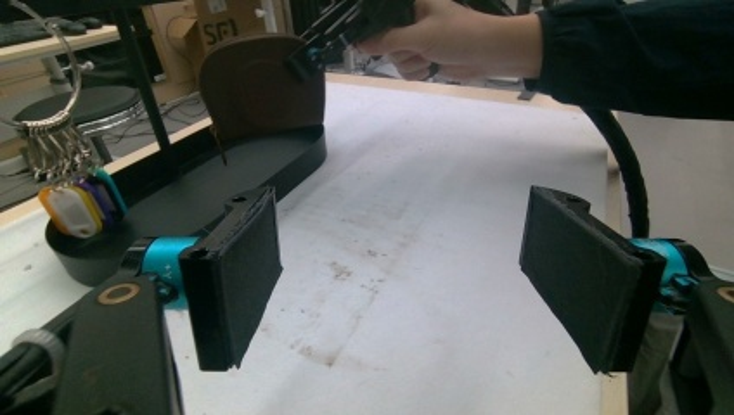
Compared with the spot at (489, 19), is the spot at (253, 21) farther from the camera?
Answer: Yes
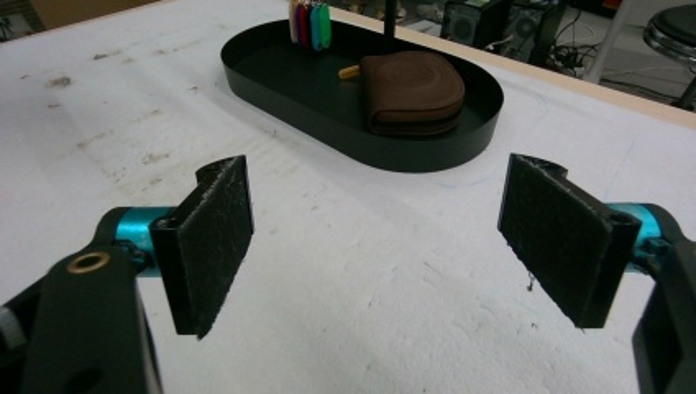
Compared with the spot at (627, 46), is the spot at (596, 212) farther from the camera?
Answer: No
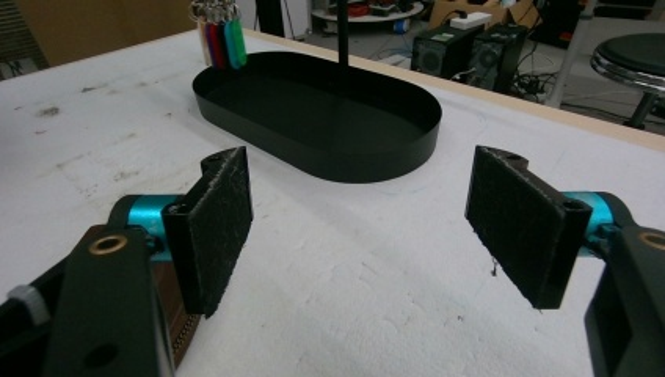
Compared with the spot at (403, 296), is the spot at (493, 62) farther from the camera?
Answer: Yes
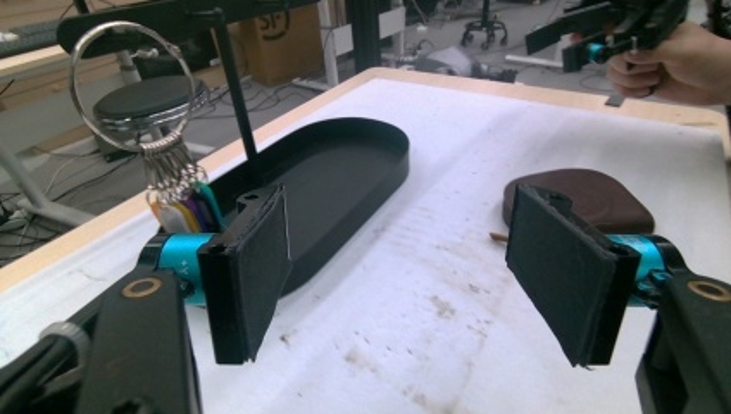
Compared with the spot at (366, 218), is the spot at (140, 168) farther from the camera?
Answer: Yes
